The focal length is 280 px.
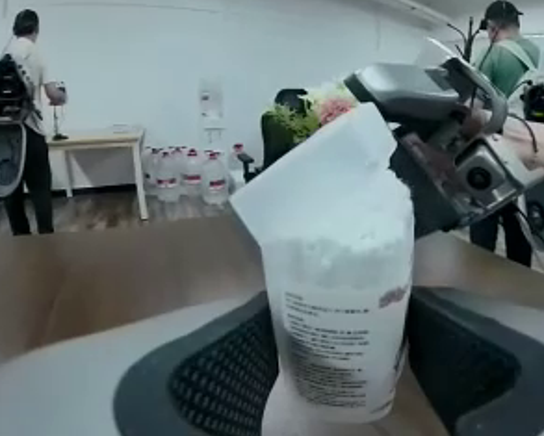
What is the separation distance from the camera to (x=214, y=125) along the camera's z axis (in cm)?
307.7

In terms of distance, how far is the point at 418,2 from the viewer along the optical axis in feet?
10.349

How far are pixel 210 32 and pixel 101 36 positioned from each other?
1.156 m

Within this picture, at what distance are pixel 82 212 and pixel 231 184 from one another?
142.3cm

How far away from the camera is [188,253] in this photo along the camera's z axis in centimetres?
59.4

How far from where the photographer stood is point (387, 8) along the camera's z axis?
3226 mm

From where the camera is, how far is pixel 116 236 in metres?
0.654

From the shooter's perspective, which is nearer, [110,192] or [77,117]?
[77,117]

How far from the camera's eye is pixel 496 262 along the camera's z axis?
471mm

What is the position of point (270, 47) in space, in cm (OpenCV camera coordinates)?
(-9.4, -199.9, 295.9)

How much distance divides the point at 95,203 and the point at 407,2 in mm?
4534

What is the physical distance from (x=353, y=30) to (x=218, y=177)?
274.6 centimetres

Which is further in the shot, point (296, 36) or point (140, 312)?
point (296, 36)

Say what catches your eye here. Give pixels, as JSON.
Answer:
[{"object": "clear round container", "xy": [342, 307]}, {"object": "printed label", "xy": [338, 349]}, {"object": "brown table", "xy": [21, 294]}]

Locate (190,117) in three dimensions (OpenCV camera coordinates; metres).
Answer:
(-0.924, -1.059, 2.972)

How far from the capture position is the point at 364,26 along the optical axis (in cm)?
323.5

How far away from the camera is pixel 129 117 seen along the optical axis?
277.0cm

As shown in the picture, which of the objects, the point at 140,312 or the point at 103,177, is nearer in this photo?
the point at 140,312
